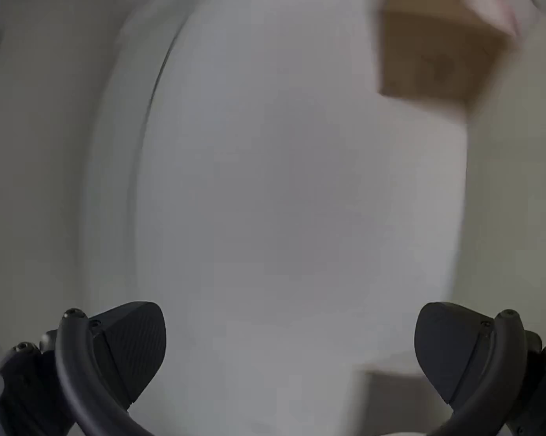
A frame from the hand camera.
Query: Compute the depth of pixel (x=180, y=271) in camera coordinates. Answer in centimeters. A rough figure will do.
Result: 173
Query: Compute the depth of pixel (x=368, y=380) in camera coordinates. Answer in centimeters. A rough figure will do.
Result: 102
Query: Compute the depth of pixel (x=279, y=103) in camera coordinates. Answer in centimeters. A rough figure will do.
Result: 126
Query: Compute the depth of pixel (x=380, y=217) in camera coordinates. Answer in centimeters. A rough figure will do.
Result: 101
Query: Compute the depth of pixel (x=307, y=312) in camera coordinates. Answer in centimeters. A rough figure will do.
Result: 121
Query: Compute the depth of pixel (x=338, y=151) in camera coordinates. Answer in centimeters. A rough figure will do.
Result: 110
